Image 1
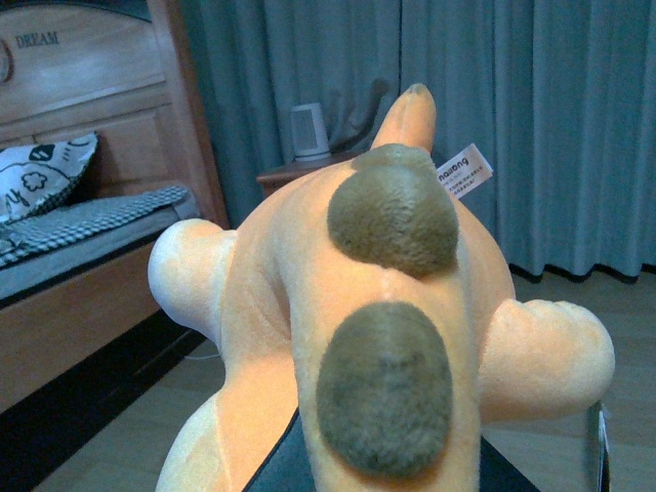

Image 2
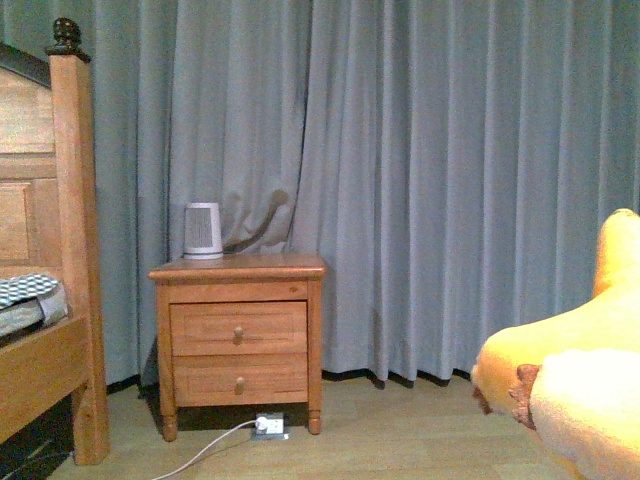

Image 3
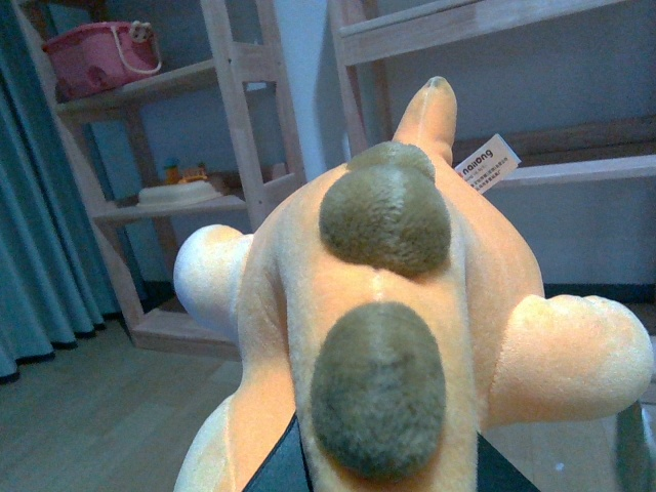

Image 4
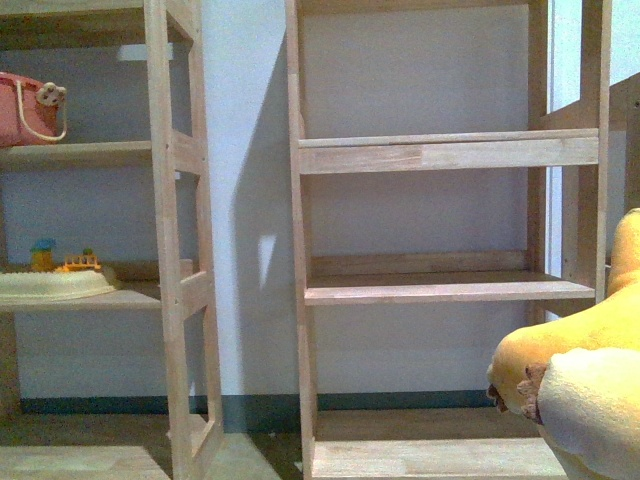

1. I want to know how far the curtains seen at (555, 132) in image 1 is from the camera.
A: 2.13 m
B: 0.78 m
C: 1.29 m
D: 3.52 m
C
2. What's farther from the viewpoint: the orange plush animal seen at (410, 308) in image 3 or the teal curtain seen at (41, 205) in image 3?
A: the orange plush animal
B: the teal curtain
B
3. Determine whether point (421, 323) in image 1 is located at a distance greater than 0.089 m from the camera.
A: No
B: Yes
A
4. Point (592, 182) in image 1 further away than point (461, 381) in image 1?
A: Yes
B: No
A
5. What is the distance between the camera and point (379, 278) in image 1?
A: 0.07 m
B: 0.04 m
A
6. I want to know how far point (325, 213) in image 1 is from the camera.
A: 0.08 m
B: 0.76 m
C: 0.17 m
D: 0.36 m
A
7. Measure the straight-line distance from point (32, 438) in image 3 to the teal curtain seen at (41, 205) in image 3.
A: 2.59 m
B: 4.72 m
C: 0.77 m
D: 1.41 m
C
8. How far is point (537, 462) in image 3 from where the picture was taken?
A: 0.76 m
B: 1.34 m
A
